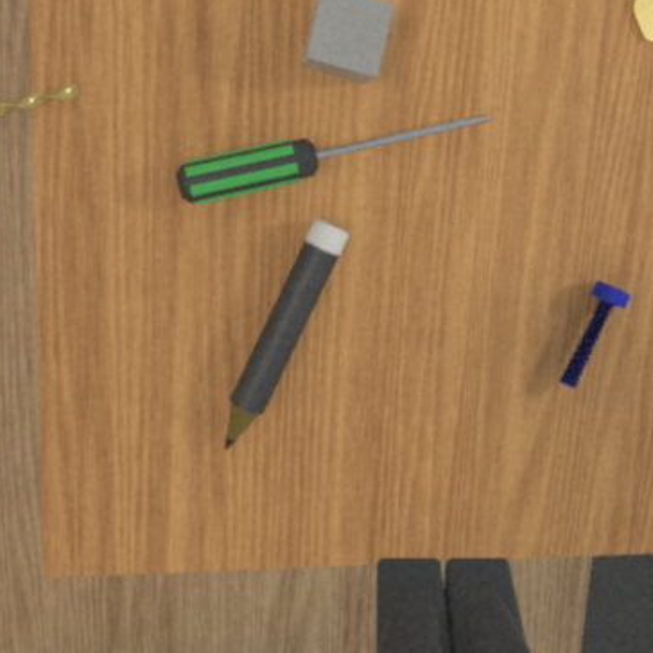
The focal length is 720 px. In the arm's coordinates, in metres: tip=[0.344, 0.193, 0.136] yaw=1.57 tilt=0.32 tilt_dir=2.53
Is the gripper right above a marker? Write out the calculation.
Marker: at (284, 325)
Spot straight below the gripper: (309, 299)
Offset right in the image ≈ -0.012 m
Offset up in the image ≈ -0.012 m
Image right, in the arm's axes = (cos(yaw), sin(yaw)) = (cos(1.57), sin(1.57)) = (0.001, 1.000)
Image up, in the arm's axes = (-sin(yaw), cos(yaw)) = (-1.000, 0.001)
Move = offset right · image right + offset up · image up = -0.012 · (0.001, 1.000) + (-0.012) · (-1.000, 0.001) = (0.012, -0.012) m
New position = tip + move = (0.344, 0.193) + (0.012, -0.012) = (0.356, 0.181) m
Distance to move = √(0.012² + (-0.012)²) = 0.017 m
Lined up (within 0.02 m)? 0.017 < 0.02, so yes
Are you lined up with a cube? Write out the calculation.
Cube: at (347, 34)
Spot straight below the gripper: (309, 299)
Offset right in the image ≈ 0.017 m
Offset up in the image ≈ 0.116 m
Image right, in the arm's axes = (cos(yaw), sin(yaw)) = (cos(1.57), sin(1.57)) = (0.001, 1.000)
Image up, in the arm's axes = (-sin(yaw), cos(yaw)) = (-1.000, 0.001)
Move = offset right · image right + offset up · image up = 0.017 · (0.001, 1.000) + 0.116 · (-1.000, 0.001) = (-0.116, 0.017) m
New position = tip + move = (0.344, 0.193) + (-0.116, 0.017) = (0.228, 0.210) m
Distance to move = √((-0.116)² + 0.017²) = 0.117 m
Lined up (within 0.02 m)? 0.117 ≥ 0.02, so no
